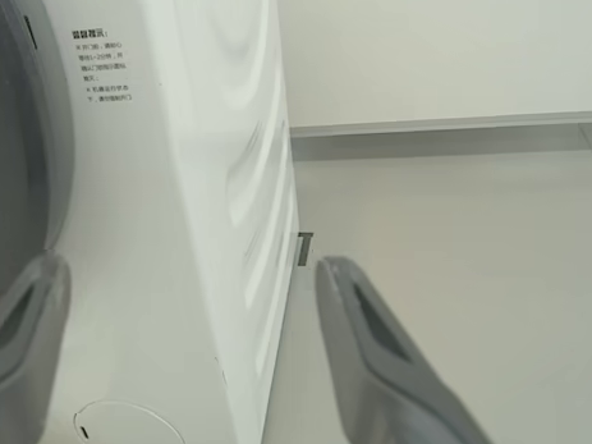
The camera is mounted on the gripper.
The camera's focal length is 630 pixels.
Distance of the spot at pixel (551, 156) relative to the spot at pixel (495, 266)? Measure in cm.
Around 32.4 centimeters.
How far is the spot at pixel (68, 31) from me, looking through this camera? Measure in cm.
Somewhere near 36.4 centimeters.
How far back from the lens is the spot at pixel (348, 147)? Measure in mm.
Close to 1226 millimeters.
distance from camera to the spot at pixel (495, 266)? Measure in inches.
Approximately 35.3 inches.
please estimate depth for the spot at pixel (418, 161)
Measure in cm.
116.1 centimeters.
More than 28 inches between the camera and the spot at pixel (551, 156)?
yes
